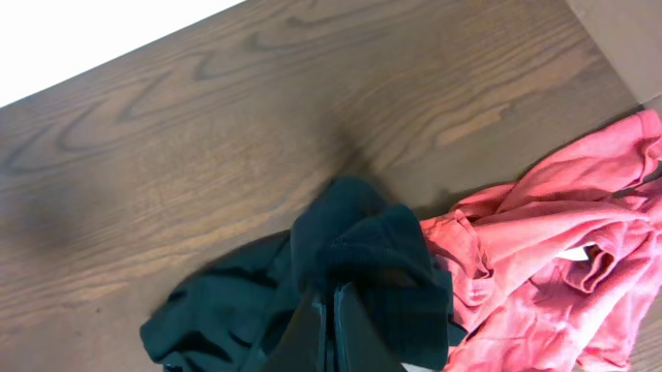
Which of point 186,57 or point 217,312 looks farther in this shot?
point 186,57

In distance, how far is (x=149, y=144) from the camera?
50.6cm

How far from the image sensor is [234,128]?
0.500 meters

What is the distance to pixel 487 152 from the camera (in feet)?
1.517

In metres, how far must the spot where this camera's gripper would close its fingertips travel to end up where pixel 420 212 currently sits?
0.380

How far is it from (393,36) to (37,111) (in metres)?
0.575

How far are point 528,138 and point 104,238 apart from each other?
2.027ft

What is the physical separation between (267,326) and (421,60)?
16.96 inches

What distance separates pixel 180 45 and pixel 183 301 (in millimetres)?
391

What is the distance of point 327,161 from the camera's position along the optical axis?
478mm

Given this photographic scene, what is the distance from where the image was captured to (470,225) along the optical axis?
0.393 meters

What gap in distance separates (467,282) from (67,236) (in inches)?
21.76

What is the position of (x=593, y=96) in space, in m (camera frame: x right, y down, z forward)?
(0.372, -0.124, 0.466)

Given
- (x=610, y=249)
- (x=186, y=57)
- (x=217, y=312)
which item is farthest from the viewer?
(x=186, y=57)

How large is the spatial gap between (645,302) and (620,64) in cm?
32.1

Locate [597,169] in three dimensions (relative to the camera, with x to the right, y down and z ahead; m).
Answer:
(0.342, -0.019, 0.422)

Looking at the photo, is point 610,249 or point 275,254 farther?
point 275,254

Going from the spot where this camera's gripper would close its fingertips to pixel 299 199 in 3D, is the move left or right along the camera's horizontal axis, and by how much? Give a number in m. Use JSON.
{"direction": "left", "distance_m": 0.040}

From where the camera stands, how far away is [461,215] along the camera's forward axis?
40.2 cm

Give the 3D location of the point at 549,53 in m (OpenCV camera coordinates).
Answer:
(0.323, -0.191, 0.483)

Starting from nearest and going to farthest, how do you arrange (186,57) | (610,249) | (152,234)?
(610,249)
(152,234)
(186,57)

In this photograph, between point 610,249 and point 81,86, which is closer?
point 610,249

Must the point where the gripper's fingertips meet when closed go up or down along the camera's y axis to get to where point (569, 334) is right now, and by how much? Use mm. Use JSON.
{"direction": "down", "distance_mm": 125}

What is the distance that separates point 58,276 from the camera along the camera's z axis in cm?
47.8

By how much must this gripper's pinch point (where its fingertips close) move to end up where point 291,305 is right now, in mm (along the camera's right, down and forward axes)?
(-47, 121, 337)

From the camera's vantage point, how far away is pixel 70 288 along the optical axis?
0.474m

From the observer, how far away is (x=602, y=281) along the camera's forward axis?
1.205 feet
